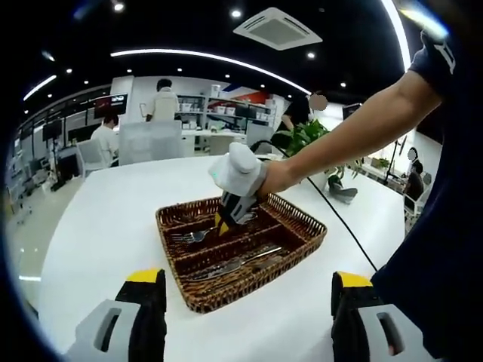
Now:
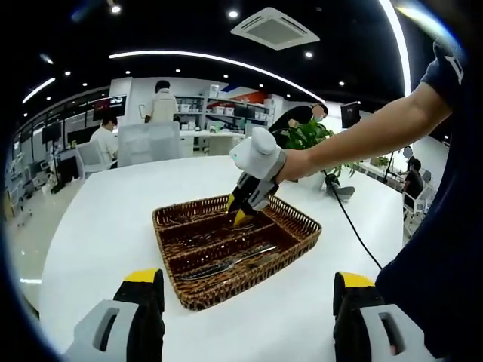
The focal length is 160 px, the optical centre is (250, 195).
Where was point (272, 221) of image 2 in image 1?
[278, 222]
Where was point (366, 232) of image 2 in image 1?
[367, 234]
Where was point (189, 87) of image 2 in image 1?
[191, 87]
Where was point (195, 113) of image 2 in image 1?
[196, 112]
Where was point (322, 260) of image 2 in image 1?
[327, 261]
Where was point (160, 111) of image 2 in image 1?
[161, 110]
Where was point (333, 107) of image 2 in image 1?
[335, 108]
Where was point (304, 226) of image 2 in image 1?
[309, 227]
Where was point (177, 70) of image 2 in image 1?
[179, 69]
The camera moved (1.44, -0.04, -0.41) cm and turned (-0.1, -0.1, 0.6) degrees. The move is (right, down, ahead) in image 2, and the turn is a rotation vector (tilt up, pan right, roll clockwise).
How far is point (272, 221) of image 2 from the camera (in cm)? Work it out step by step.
Match in image 1: (278, 222)
Lens distortion: small
With the camera's turn undone = (278, 222) rotated by (0.1, 0.1, -0.6) degrees = (279, 221)
Parallax in x = 279 - 272 = 7 px, too small to triangulate
Depth ~ 36.7 cm
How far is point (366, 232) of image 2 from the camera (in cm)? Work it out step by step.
Match in image 1: (367, 234)
Lens distortion: too large to triangulate
Depth ~ 43.5 cm
